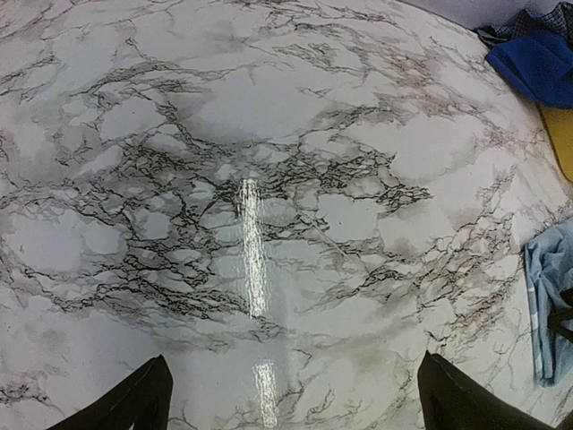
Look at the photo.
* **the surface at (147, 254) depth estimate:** 20.4 cm
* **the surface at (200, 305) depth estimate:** 20.7 cm
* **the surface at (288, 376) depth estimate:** 21.1 cm
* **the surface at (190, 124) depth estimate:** 23.4 cm
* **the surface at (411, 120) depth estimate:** 30.0 cm
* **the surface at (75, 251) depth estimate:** 18.9 cm
